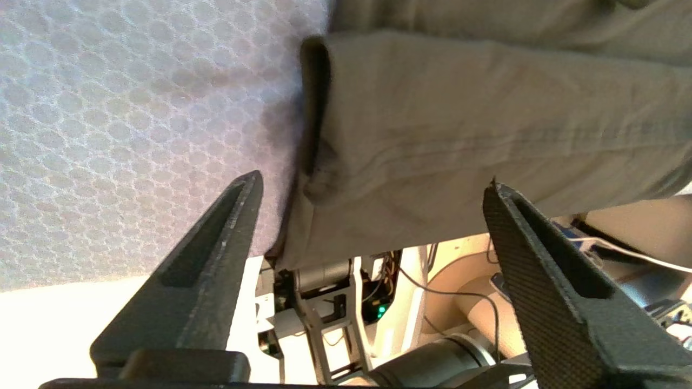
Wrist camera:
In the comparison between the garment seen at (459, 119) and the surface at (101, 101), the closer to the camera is the surface at (101, 101).
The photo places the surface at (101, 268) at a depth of 17cm.
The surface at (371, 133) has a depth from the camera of 15cm.
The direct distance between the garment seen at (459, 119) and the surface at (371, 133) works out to 6cm.
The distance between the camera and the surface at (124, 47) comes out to 11cm.
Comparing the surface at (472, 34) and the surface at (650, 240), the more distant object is the surface at (650, 240).
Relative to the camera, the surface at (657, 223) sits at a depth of 104cm.
